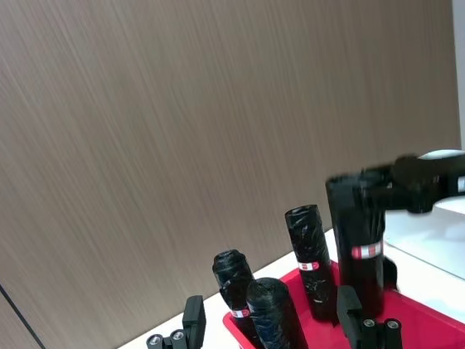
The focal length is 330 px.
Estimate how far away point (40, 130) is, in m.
0.443
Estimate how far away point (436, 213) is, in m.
0.444
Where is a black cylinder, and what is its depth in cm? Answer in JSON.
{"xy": [273, 314], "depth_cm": 29.0}
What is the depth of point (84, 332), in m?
0.515
